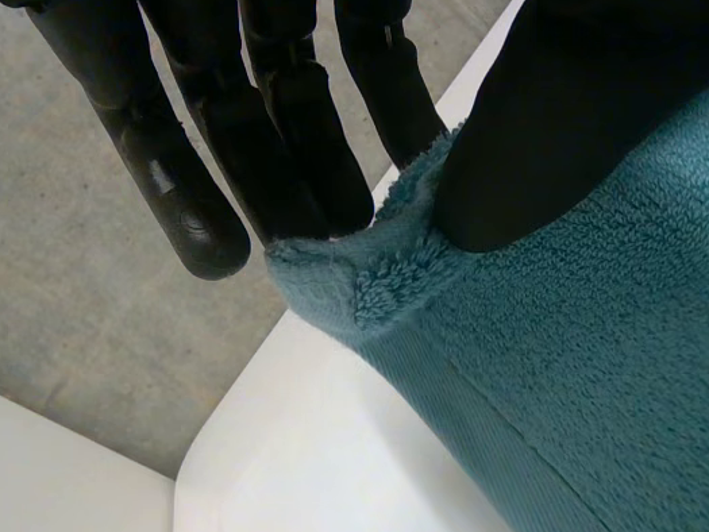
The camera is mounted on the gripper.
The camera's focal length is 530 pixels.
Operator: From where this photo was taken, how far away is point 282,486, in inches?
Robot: Roughly 13.0 in from the viewpoint.
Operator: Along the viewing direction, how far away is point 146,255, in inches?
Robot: About 19.6 in.
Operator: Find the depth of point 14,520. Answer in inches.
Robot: Estimated at 14.0 in.
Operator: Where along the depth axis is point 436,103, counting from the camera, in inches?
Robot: 21.7 in, roughly.
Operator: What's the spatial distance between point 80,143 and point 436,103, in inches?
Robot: ~13.5 in
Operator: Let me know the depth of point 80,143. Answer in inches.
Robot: 18.3 in, roughly.
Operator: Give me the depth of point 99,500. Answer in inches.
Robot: Point 99,500 sits about 16.8 in away.
